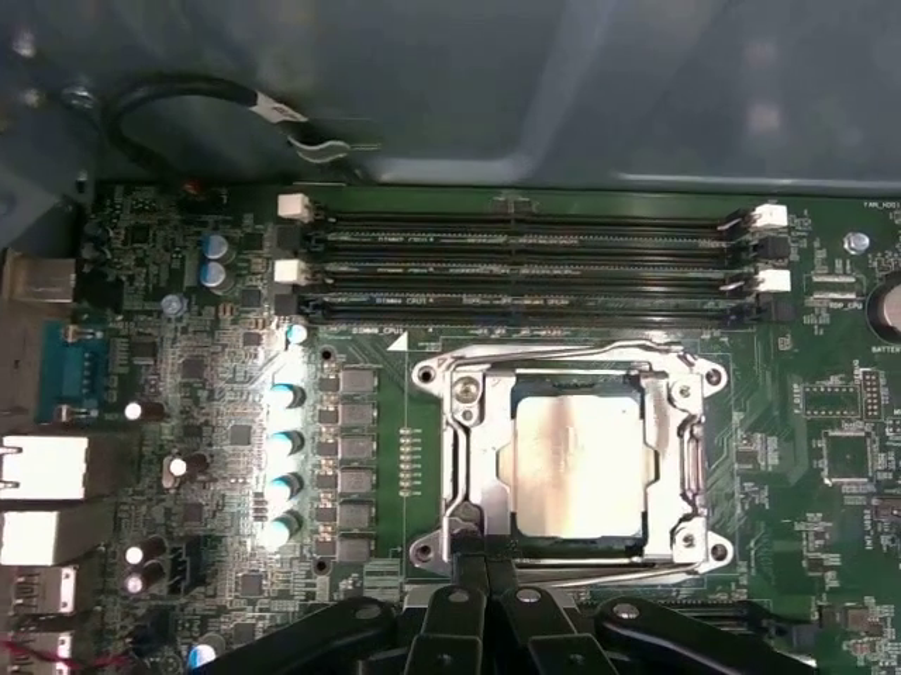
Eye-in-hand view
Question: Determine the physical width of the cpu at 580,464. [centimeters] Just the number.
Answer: 4.7

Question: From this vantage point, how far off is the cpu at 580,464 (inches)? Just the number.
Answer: 6.8

